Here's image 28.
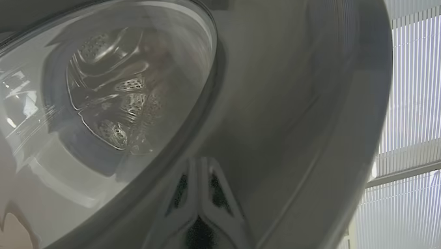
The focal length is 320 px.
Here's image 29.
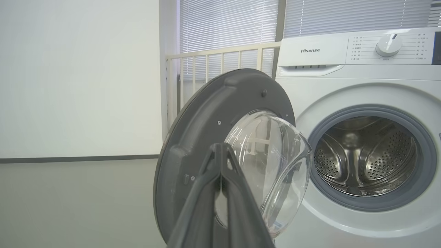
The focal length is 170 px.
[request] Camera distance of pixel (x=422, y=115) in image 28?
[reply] I'd say 5.8 ft.
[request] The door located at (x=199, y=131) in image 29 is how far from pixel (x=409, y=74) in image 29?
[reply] Looks like 1.9 ft.
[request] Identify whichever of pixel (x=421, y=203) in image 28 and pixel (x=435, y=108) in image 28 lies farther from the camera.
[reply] Pixel (x=421, y=203) in image 28 is farther.
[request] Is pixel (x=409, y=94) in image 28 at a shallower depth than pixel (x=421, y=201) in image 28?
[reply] Yes
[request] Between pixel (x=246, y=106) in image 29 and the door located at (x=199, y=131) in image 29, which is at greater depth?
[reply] That's pixel (x=246, y=106) in image 29.
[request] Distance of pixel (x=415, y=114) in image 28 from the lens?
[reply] Maybe 5.8 ft.
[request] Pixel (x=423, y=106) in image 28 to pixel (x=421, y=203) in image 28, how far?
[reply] Around 2.5 ft, point to point.
